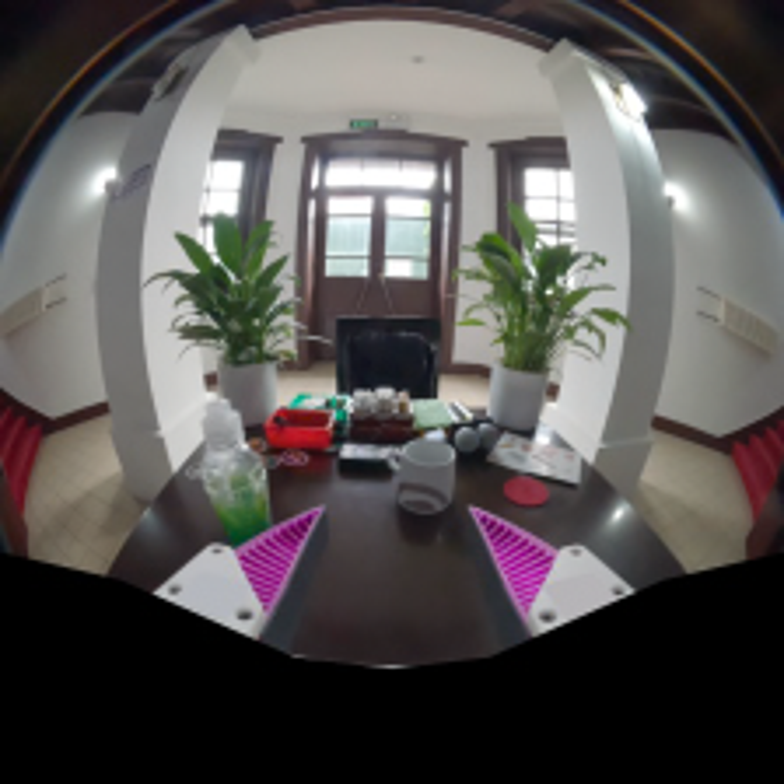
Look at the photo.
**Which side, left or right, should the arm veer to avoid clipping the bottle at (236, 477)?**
right

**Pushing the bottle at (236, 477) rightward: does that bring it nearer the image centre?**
yes

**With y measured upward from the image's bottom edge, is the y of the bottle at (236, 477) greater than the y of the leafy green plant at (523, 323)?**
no

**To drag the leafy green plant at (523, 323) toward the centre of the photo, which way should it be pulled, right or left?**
left

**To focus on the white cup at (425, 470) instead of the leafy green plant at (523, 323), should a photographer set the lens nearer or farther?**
nearer

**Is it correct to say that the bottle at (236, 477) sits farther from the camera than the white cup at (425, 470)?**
no

